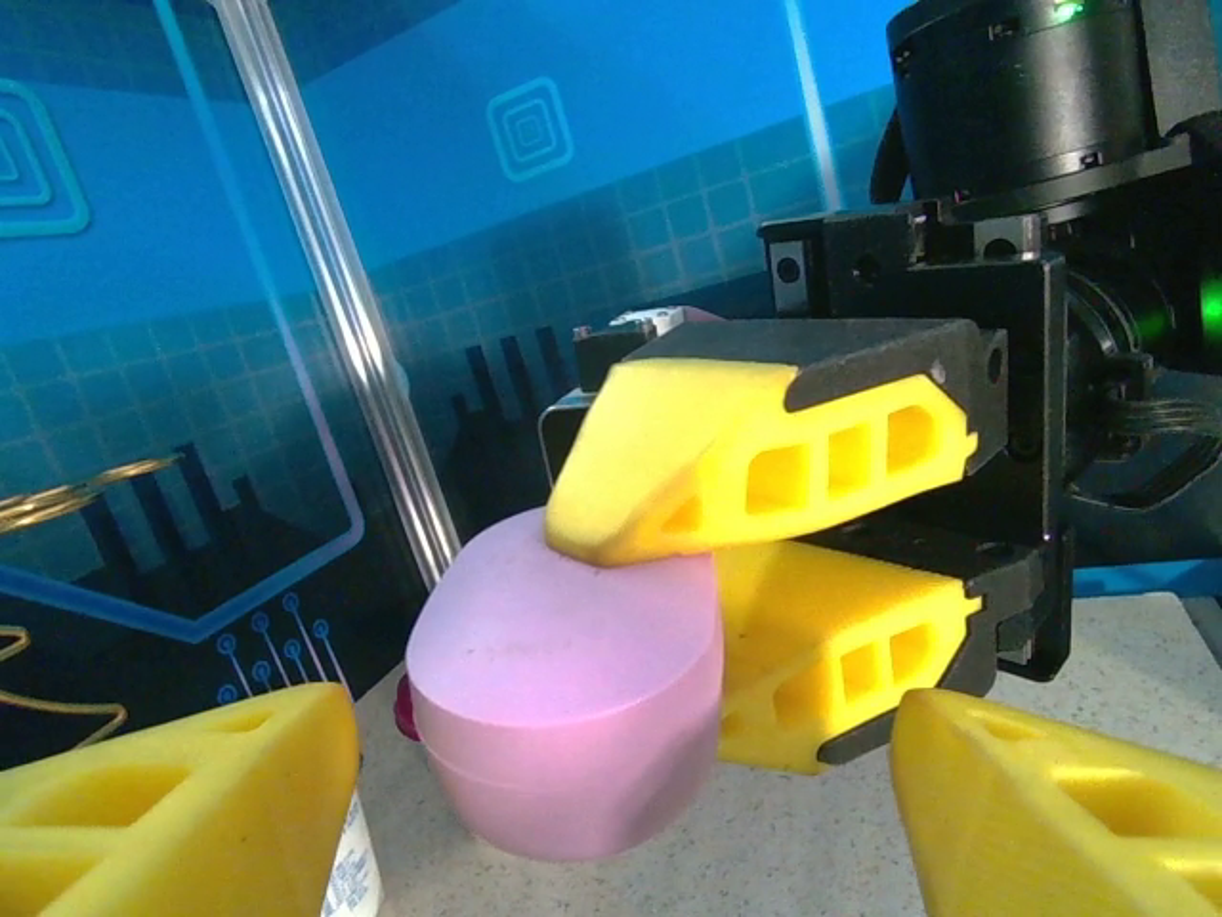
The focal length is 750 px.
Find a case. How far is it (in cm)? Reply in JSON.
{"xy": [573, 698], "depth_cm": 8.0}
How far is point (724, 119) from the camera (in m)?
0.613
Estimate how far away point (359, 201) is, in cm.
76.4
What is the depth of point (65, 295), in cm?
56.3
